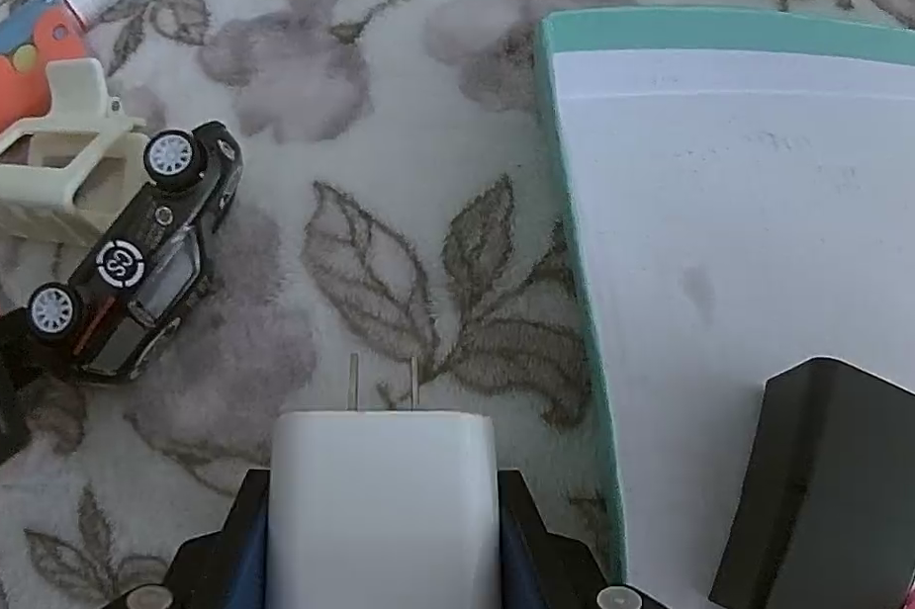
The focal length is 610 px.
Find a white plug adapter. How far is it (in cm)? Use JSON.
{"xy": [384, 501], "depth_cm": 9.8}
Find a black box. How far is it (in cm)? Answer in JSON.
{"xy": [846, 475], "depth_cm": 8.3}
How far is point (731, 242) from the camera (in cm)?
12.9
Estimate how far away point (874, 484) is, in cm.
8.1
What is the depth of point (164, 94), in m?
0.18
